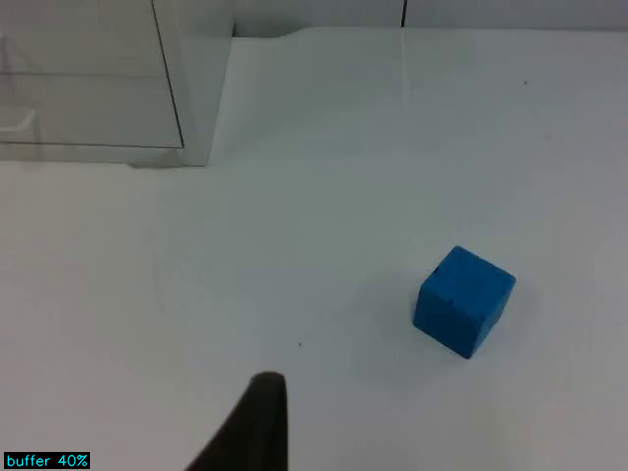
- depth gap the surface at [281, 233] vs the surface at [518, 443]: 11.8 centimeters
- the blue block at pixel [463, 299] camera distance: 40.3 centimeters
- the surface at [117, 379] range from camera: 42.2 centimeters
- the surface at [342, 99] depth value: 63.5 centimeters
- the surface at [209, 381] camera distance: 42.1 centimeters
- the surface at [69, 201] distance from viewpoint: 53.5 centimeters
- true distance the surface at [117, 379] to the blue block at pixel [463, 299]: 24.6 centimeters
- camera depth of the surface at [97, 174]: 55.9 centimeters
